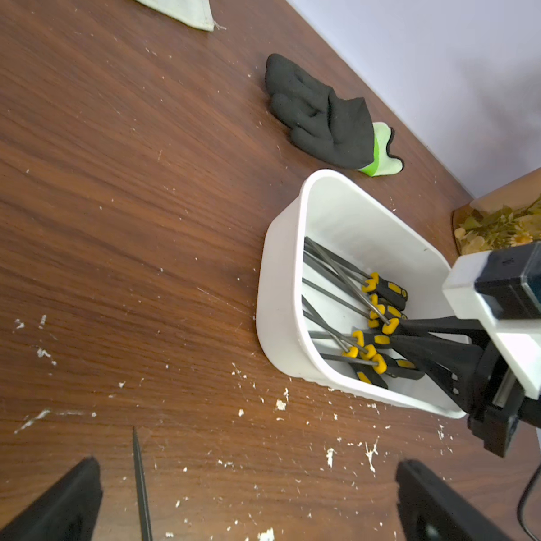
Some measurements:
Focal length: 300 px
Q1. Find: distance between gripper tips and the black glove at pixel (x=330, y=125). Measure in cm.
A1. 37.6cm.

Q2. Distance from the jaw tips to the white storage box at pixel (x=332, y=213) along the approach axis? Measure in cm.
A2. 22.7cm.

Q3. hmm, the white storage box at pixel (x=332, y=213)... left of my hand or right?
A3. Right.

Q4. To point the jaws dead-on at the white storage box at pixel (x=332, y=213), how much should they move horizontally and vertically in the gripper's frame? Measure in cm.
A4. 8.4cm right, 2.2cm up.

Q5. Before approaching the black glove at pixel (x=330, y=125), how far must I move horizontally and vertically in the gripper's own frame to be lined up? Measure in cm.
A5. 10.3cm right, 9.2cm up.

